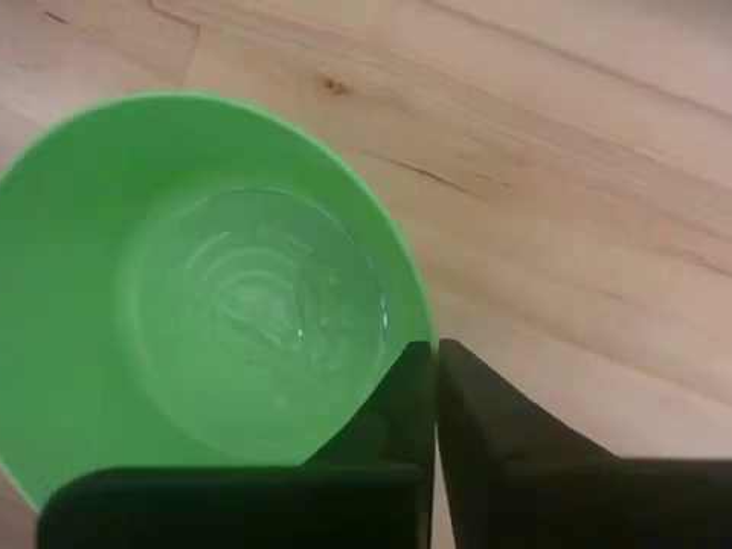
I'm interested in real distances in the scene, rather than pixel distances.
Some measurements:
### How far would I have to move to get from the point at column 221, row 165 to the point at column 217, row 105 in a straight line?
It's about 2.4 cm.

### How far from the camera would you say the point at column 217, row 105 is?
About 12.2 cm from the camera.

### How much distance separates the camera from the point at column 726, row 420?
I'd estimate 14.1 cm.

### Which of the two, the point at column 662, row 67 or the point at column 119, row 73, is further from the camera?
The point at column 119, row 73, I'd say.

